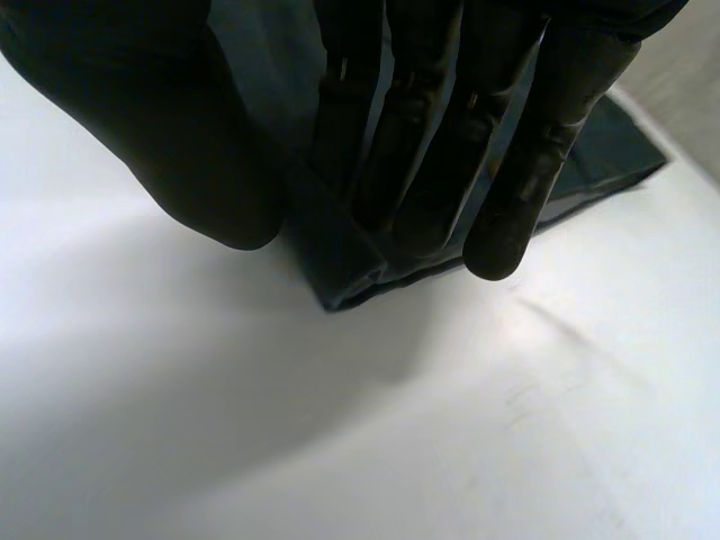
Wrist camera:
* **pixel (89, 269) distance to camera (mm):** 121
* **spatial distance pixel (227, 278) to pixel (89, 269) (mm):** 38
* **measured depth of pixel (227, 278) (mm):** 140
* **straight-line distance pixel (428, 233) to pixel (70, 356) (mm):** 94
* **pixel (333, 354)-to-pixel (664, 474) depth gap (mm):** 41
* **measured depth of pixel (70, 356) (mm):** 106
